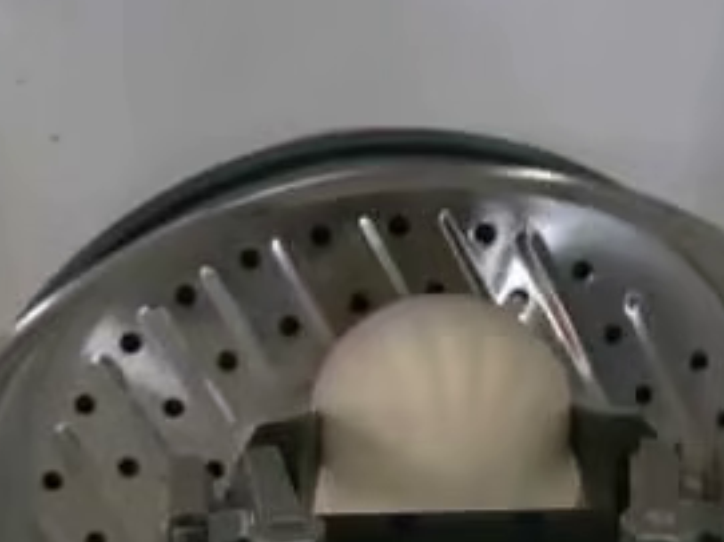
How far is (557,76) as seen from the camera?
16.48 inches

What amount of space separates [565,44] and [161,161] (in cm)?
19.9

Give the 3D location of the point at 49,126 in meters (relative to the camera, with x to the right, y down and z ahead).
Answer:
(-0.141, -0.066, 0.409)

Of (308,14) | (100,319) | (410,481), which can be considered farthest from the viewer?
(308,14)

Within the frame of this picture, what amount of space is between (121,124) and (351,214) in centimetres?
17.9

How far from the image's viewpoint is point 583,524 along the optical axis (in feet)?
0.542

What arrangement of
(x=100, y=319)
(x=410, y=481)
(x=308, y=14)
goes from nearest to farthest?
(x=410, y=481)
(x=100, y=319)
(x=308, y=14)

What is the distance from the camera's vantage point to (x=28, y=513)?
11.50 inches

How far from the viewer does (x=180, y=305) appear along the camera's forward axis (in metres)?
0.280

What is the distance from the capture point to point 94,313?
0.278m

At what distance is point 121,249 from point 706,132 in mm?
314

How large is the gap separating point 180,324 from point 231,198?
4.5 cm

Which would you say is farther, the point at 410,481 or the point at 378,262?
the point at 378,262

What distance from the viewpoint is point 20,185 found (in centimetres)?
41.5

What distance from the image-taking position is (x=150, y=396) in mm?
286

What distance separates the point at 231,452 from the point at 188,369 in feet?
0.102

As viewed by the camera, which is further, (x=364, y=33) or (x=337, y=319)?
(x=364, y=33)

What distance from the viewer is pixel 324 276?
0.281m

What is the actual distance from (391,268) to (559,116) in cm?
18.2

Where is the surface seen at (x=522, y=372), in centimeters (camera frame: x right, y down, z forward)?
(4.2, 2.7, 22.9)

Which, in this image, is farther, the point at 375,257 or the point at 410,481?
the point at 375,257

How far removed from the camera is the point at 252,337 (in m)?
0.284

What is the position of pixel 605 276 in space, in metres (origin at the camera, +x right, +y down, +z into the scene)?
(0.081, 0.002, 0.287)
